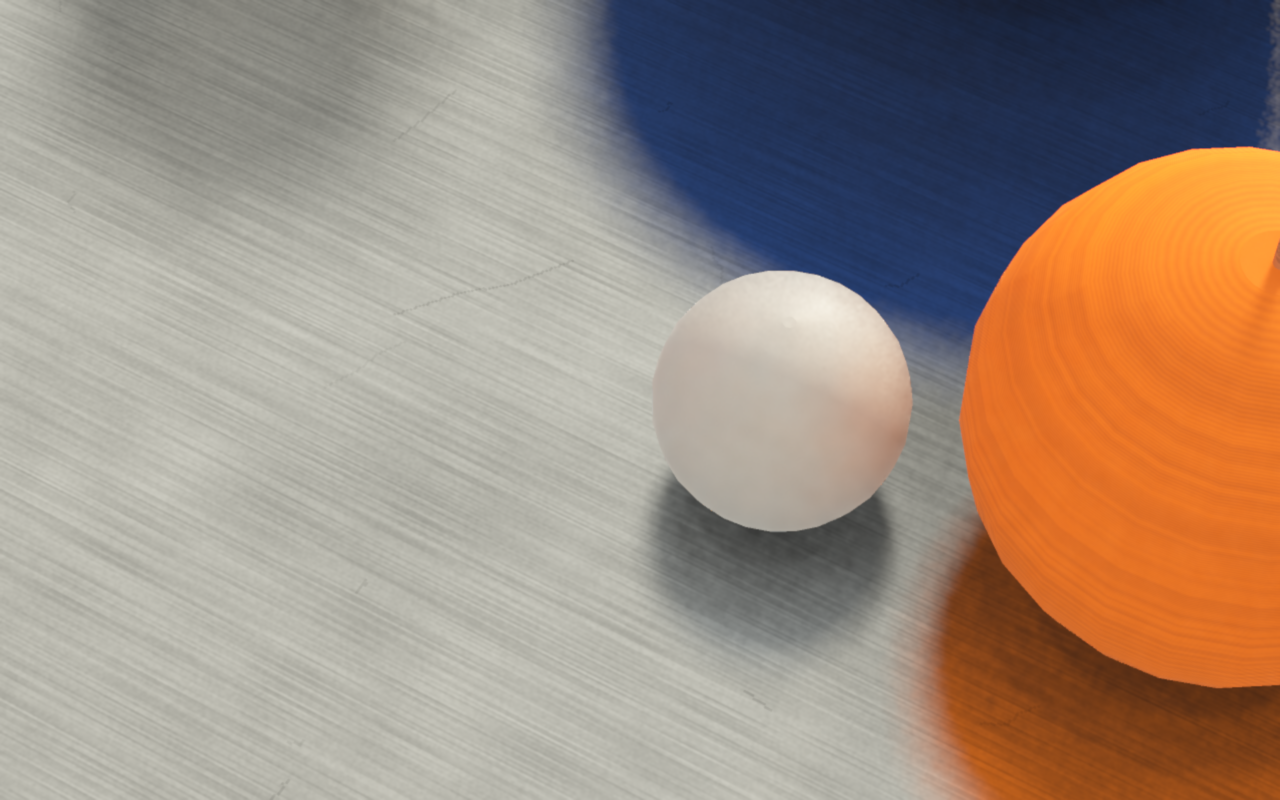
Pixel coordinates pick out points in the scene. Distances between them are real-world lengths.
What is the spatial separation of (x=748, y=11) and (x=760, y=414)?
117 mm

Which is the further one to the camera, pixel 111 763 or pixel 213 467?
pixel 213 467

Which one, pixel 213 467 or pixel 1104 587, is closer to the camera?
pixel 1104 587

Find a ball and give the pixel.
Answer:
(781, 400)

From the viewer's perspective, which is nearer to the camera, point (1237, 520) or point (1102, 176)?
point (1237, 520)

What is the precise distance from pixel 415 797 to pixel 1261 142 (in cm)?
19.0

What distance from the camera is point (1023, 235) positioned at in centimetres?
50.5

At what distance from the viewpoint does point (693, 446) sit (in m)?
0.447

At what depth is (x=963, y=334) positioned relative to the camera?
1.617 ft

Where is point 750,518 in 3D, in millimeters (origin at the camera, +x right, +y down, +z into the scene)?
(17, 18, 453)

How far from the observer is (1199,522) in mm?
405

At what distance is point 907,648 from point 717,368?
0.054 m

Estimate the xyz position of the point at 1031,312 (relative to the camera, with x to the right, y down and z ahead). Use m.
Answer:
(0.055, -0.012, 0.421)

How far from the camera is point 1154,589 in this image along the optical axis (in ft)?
1.353

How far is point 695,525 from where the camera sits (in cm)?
47.0

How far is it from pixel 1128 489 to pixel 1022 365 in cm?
2.5

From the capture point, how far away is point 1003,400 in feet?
1.385

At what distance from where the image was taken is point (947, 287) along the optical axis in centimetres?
49.9
